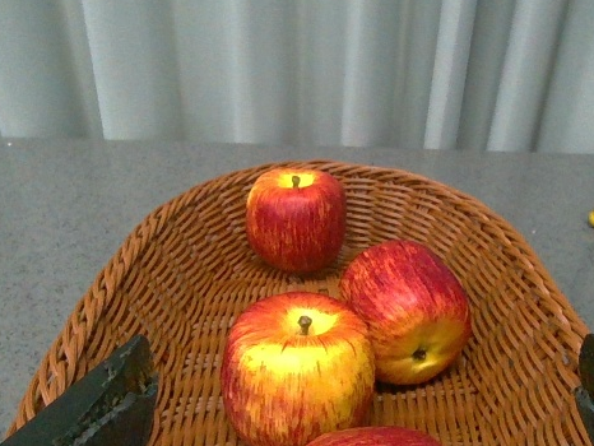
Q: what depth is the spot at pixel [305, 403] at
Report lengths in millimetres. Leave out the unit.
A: 201
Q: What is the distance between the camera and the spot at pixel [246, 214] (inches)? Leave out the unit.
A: 13.6
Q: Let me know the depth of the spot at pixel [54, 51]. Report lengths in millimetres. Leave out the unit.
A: 627
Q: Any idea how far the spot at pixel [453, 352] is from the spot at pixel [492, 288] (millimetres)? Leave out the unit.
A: 56
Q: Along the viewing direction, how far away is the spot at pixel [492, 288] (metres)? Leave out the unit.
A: 0.295
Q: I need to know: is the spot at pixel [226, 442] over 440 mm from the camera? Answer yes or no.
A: No
